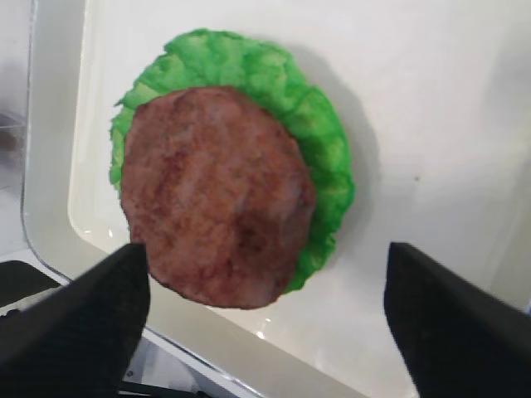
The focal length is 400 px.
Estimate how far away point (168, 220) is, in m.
0.156
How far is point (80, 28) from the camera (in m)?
0.227
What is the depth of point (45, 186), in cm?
24.7
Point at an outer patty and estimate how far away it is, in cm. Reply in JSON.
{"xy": [218, 194], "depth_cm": 14.6}
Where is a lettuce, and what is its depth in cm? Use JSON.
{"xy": [202, 57], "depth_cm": 17.4}
